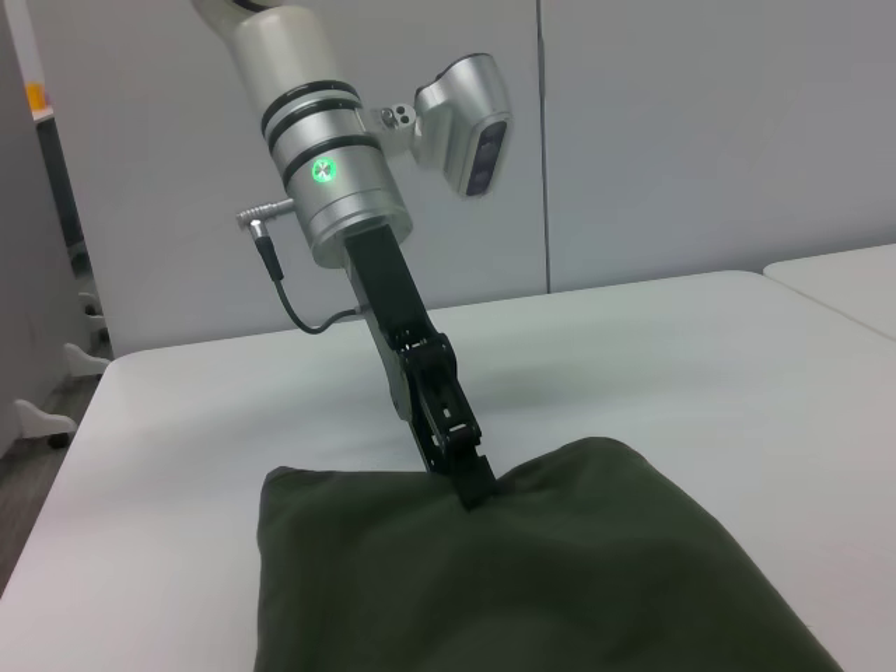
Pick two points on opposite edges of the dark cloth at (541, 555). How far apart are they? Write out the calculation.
Actual size ~ 22.0 cm
Edges: (262, 555), (745, 555)
Apparent size = 745 - 262 = 483 px
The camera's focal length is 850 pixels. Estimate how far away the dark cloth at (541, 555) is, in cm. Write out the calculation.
Distance from the camera = focal length * actual size / apparent size = 850 * 22.0 / 483 = 38.7 cm
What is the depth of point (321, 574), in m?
0.390
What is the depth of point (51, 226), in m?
2.502
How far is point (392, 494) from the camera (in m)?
0.433
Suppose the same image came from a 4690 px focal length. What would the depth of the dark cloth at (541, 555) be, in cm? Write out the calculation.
Distance from the camera = focal length * actual size / apparent size = 4690 * 22.0 / 483 = 213.6 cm
